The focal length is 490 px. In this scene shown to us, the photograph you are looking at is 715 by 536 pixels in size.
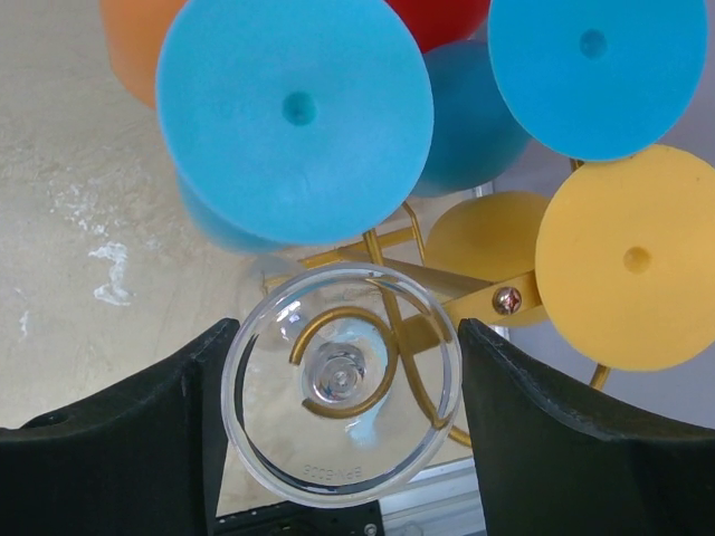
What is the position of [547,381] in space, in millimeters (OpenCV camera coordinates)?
(37, 22, 93)

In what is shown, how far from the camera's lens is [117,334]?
453 millimetres

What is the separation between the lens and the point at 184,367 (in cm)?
10.0

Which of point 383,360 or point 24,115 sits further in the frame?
point 24,115

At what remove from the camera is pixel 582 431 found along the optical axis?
66 mm

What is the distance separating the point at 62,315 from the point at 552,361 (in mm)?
469

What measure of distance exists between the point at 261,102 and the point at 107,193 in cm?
37.4

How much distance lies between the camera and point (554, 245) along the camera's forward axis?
0.156m

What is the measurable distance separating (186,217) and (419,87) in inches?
14.35

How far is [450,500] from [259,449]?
1.554ft

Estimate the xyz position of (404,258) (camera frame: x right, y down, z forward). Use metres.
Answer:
(0.048, -0.009, 0.497)

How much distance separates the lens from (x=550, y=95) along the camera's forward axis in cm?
14.8

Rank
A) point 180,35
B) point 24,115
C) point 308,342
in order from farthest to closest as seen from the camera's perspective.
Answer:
point 24,115
point 308,342
point 180,35

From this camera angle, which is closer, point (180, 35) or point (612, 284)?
point (180, 35)

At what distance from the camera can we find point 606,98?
0.497 ft

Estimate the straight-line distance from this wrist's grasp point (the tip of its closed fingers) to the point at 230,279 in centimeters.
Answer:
34.1

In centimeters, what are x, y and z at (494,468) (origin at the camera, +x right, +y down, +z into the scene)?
(3.0, 4.5, 10.7)

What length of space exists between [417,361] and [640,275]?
82 millimetres

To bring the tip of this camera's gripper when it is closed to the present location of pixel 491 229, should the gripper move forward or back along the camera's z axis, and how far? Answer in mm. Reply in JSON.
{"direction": "forward", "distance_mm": 111}

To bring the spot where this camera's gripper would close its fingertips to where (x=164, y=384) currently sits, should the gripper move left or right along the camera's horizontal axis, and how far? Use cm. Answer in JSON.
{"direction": "left", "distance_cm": 3.4}

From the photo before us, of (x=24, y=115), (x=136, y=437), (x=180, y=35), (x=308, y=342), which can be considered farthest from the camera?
(x=24, y=115)

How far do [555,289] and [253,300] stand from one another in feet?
1.180

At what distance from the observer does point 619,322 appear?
159mm

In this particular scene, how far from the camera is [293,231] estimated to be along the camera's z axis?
0.416ft

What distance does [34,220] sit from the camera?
43.0 centimetres

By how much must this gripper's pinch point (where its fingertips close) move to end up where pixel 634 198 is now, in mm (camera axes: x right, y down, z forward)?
(93, -41, 9)
